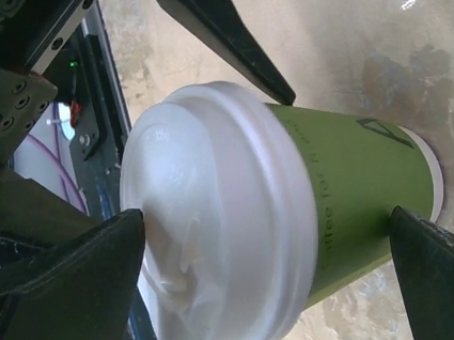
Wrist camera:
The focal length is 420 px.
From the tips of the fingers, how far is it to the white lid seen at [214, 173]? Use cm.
About 4 cm
